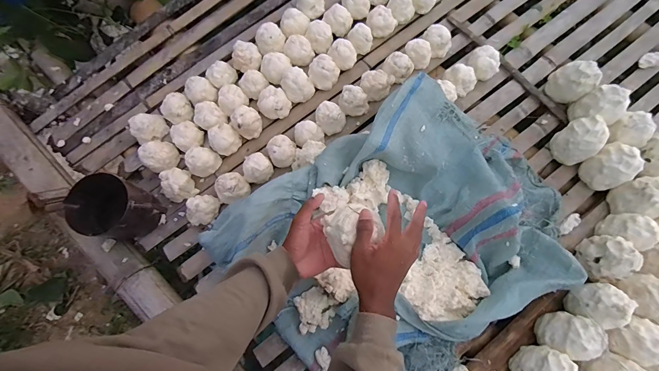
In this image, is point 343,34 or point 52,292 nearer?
point 343,34

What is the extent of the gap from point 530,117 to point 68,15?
1305mm

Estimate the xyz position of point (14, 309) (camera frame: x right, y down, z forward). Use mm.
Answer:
(-1167, 457, 1217)

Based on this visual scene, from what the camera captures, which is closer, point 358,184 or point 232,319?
point 232,319

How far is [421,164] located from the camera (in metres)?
0.721

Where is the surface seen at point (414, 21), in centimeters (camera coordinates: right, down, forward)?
(22.8, -43.9, 88.3)

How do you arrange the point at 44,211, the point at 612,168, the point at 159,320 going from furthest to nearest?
the point at 612,168 > the point at 44,211 > the point at 159,320

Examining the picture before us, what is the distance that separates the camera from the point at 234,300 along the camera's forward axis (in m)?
0.440

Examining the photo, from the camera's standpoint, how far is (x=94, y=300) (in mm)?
1284

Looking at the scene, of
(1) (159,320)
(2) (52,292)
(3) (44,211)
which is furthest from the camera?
(2) (52,292)

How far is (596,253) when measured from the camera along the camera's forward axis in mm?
687

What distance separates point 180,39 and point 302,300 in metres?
0.731

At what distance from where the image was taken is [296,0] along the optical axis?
0.857 m

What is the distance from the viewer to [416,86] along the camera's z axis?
2.280 ft

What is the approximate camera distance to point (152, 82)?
0.830m

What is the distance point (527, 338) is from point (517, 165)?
38.1 cm

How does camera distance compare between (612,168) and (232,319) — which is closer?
(232,319)

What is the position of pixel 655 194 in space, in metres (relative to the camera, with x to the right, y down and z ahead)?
(0.677, 0.019, 0.681)

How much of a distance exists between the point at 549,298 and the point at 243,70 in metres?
0.876

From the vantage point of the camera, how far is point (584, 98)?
0.752 m

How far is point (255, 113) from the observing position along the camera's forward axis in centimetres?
75.9

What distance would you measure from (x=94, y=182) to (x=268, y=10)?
60.3 centimetres

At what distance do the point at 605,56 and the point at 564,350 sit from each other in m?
0.742
